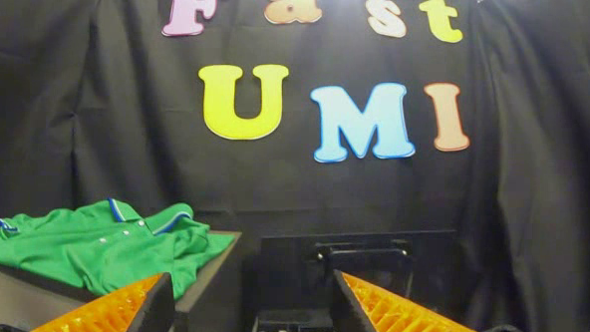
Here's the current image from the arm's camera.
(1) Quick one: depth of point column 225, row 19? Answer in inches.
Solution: Roughly 46.8 inches.
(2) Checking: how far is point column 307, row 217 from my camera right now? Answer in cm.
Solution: Roughly 112.4 centimetres.
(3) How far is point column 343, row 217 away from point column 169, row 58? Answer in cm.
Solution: Roughly 93.7 centimetres.
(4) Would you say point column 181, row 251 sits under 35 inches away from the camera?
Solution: Yes.
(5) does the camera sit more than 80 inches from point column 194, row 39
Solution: No.
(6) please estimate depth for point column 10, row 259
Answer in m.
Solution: Roughly 0.254 metres.
